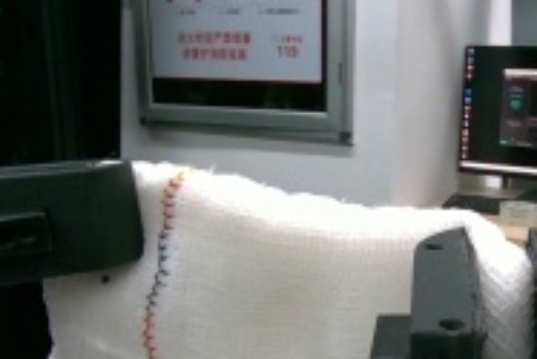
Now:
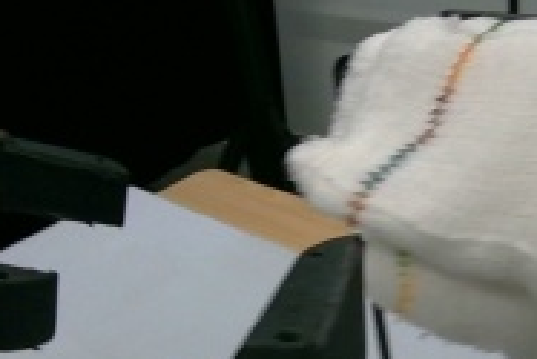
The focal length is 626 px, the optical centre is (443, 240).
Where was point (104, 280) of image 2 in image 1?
out of view
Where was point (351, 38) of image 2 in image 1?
hidden
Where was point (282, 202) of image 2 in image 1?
out of view
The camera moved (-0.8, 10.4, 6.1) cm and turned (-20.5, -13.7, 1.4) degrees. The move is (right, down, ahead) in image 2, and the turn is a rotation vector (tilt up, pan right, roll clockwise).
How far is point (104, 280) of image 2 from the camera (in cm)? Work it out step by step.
In image 1: out of view, so can't triangulate
Depth ≈ 55.2 cm
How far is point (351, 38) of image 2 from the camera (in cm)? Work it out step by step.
In image 1: hidden, so can't triangulate
Depth ≈ 175.2 cm
